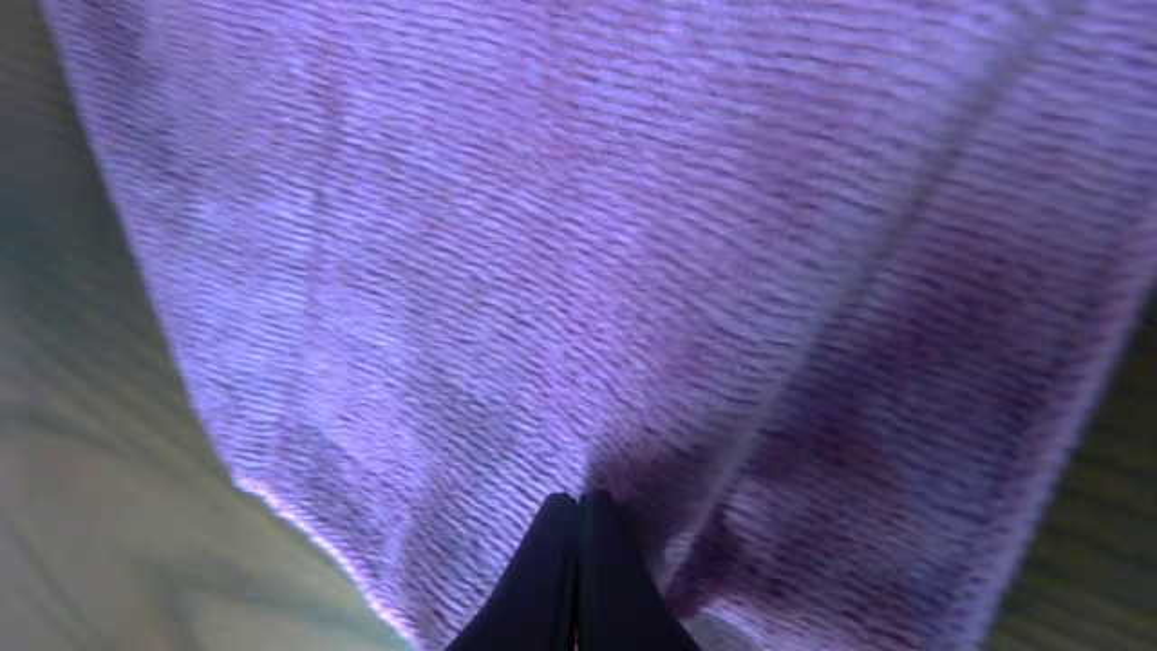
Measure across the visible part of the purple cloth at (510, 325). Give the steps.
Real size ~ 19.0 cm
Endpoints: (165, 325), (1134, 325)
Size in pixels = 1134 - 165 = 969 px
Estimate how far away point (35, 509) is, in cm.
20.1
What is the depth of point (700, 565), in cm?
9.6
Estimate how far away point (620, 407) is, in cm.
9.6
